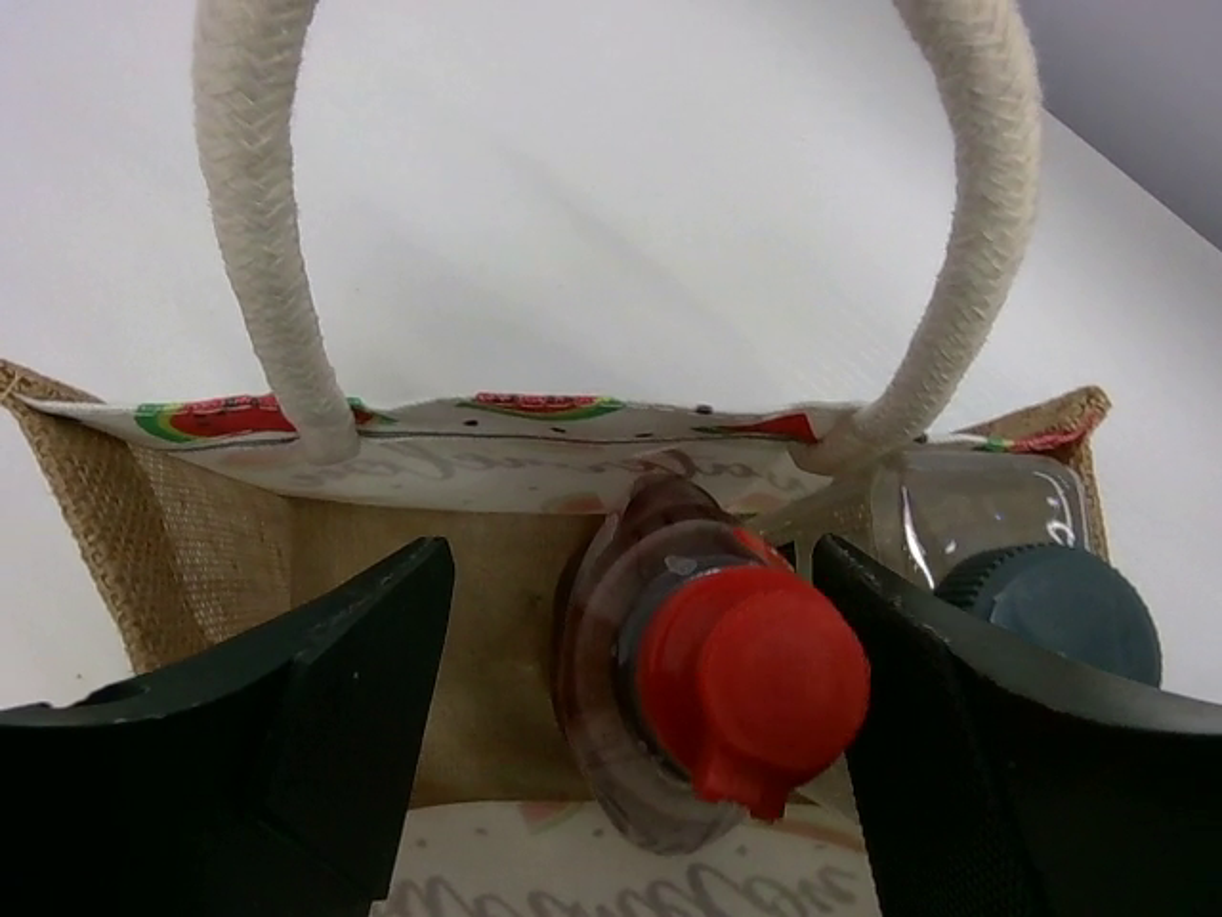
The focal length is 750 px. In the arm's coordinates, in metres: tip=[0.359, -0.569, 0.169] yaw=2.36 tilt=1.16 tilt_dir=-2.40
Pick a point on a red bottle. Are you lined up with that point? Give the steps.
Red bottle: pixel (711, 686)
Where the gripper would land if lowered straight down: (587, 613)
Gap right in the image ~ 0.003 m
Gap up in the image ~ -0.024 m
Image right, in the arm's axes = (cos(yaw), sin(yaw)) = (cos(2.36), sin(2.36)) = (-0.710, 0.704)
Image up, in the arm's axes = (-sin(yaw), cos(yaw)) = (-0.704, -0.710)
Move = gap right * image right + gap up * image up = 0.003 * (-0.710, 0.704) + (-0.024) * (-0.704, -0.710) = (0.015, 0.019) m
New position = tip + move = (0.359, -0.569) + (0.015, 0.019) = (0.374, -0.550) m
Distance to move = sqrt(0.015**2 + 0.019**2) = 0.024 m
Lined up (within 0.02 m)? 0.024 >= 0.02, so no
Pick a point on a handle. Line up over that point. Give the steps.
Handle: pixel (974, 42)
Where the gripper would land if lowered straight down: (587, 613)
Gap right in the image ~ 0.027 m
Gap up in the image ~ 0.039 m
Image right, in the arm's axes = (cos(yaw), sin(yaw)) = (cos(2.36), sin(2.36)) = (-0.710, 0.704)
Image up, in the arm's axes = (-sin(yaw), cos(yaw)) = (-0.704, -0.710)
Move = gap right * image right + gap up * image up = 0.027 * (-0.710, 0.704) + 0.039 * (-0.704, -0.710) = (-0.047, -0.009) m
New position = tip + move = (0.359, -0.569) + (-0.047, -0.009) = (0.312, -0.578) m
Distance to move = sqrt((-0.047)**2 + (-0.009)**2) = 0.048 m
Lined up before moving (within 0.02 m)? 0.048 >= 0.02, so no
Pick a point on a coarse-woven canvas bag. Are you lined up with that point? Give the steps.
Coarse-woven canvas bag: pixel (222, 511)
Where the gripper would land if lowered straight down: (587, 613)
Gap right in the image ~ -0.102 m
Gap up in the image ~ 0.019 m
Image right, in the arm's axes = (cos(yaw), sin(yaw)) = (cos(2.36), sin(2.36)) = (-0.710, 0.704)
Image up, in the arm's axes = (-sin(yaw), cos(yaw)) = (-0.704, -0.710)
Move = gap right * image right + gap up * image up = -0.102 * (-0.710, 0.704) + 0.019 * (-0.704, -0.710) = (0.059, -0.085) m
New position = tip + move = (0.359, -0.569) + (0.059, -0.085) = (0.418, -0.654) m
Distance to move = sqrt(0.059**2 + (-0.085)**2) = 0.103 m
Lined up (within 0.02 m)? 0.103 >= 0.02, so no
